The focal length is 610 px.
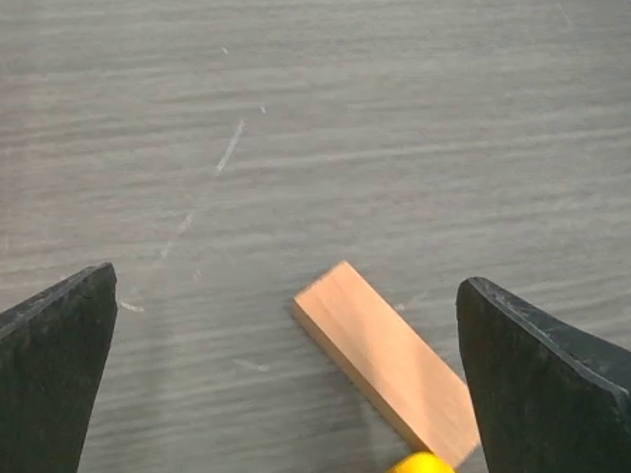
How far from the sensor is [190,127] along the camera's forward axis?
0.851 feet

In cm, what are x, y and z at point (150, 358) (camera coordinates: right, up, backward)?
(-5.7, -4.2, -20.8)

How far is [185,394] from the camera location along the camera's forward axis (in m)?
0.204

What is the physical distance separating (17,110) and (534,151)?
0.748ft

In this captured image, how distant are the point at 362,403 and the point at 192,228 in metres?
0.091

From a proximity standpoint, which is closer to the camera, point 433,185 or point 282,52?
point 433,185

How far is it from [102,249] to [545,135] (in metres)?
0.203

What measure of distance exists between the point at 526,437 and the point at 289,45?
0.751 feet

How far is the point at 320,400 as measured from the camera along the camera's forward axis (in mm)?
210

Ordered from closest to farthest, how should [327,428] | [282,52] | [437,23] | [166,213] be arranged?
[327,428]
[166,213]
[282,52]
[437,23]

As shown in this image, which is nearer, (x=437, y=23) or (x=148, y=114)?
(x=148, y=114)

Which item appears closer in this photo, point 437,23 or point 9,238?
point 9,238

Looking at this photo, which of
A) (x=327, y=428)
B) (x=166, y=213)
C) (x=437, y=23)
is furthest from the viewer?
(x=437, y=23)

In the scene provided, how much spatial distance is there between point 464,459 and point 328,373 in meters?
0.052

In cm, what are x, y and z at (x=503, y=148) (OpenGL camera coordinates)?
(8.5, 4.0, -27.8)

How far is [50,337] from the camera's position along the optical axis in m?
0.112

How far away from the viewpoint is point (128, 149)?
0.817 ft

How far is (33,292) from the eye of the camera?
21.4 cm

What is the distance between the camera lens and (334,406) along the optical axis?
0.688 feet

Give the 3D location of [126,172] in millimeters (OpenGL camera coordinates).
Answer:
(-77, 26, -243)

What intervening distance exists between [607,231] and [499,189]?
0.049 m

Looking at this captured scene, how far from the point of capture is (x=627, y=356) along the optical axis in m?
0.096

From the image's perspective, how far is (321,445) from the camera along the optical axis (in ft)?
0.664
